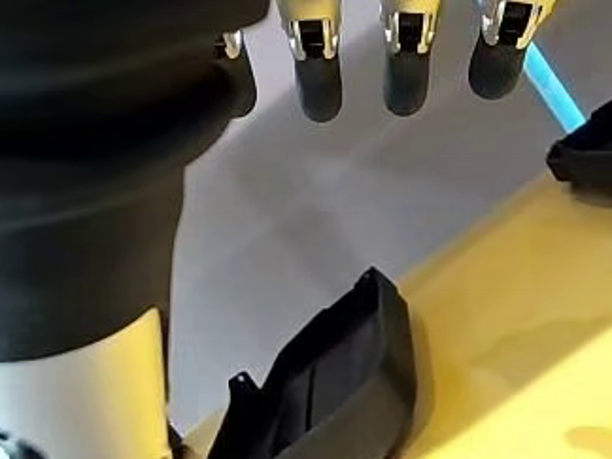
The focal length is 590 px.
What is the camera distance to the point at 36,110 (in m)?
0.06

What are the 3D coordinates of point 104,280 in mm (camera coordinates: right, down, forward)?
(-21, 5, 66)

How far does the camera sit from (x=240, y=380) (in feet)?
1.29

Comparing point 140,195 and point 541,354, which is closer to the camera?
point 140,195

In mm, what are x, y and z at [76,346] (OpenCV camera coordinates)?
(-25, 13, 70)

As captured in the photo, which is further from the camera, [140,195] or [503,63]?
[503,63]

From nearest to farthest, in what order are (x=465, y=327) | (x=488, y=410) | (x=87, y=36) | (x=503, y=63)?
1. (x=87, y=36)
2. (x=503, y=63)
3. (x=488, y=410)
4. (x=465, y=327)

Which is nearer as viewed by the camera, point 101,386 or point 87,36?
point 87,36

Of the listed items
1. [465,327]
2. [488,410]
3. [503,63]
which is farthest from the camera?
[465,327]

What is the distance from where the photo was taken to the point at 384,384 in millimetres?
249

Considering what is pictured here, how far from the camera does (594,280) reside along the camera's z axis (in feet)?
0.87

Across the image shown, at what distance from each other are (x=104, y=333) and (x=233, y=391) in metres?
0.33

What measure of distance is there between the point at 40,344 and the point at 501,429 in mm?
189

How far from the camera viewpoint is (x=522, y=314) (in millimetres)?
294

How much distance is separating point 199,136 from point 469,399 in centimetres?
22.7

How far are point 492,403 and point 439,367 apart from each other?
75 mm

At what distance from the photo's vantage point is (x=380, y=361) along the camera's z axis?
0.837 feet

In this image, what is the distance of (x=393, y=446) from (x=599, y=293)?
0.11m

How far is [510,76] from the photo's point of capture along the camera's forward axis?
0.17 metres

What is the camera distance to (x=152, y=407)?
0.266 ft

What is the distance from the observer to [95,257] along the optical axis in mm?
64

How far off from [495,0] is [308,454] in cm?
18.4

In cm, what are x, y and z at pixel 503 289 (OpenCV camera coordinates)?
(11.8, 3.6, 34.5)
